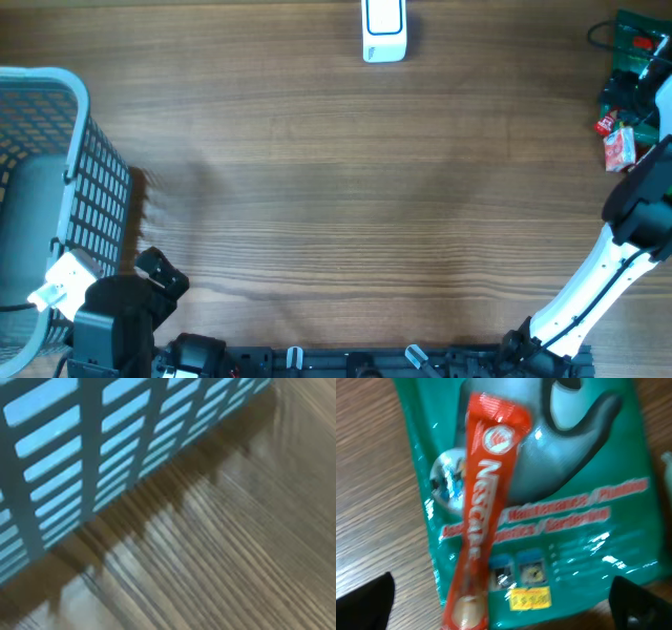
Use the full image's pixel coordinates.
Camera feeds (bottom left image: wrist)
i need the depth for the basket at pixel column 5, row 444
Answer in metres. 0.188 metres
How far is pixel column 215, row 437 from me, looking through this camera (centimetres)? 41.8 centimetres
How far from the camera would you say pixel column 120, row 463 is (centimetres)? 29.5 centimetres
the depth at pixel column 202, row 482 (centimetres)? 40.2 centimetres
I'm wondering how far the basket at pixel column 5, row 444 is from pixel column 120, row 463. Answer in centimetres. 11.1 centimetres
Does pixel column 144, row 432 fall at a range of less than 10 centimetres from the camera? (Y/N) N
